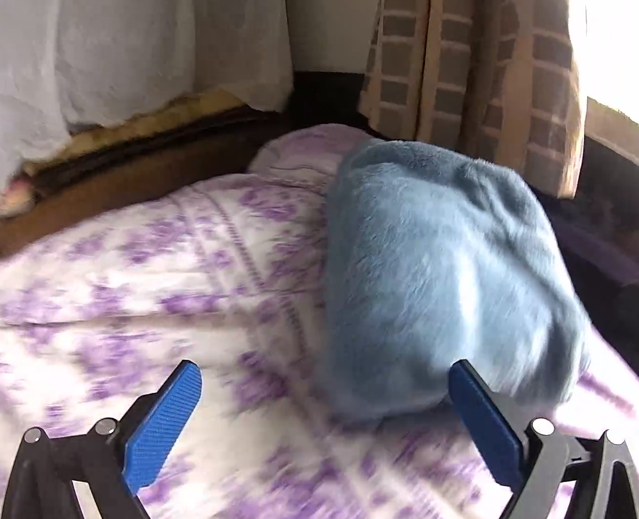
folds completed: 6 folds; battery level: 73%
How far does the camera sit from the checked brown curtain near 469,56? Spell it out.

twenty-five centimetres

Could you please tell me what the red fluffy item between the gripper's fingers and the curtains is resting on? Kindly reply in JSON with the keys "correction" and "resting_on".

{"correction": "The fluffy item is blue, not red.", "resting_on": "a white cloth with a purple floral pattern"}

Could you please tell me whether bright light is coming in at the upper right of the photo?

Yes, bright light is coming in at the upper right.

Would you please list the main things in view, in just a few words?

Fluffy folded item, floral bedding, curtains, gripper fingers.

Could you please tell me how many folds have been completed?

So far, 6 folds have been completed.

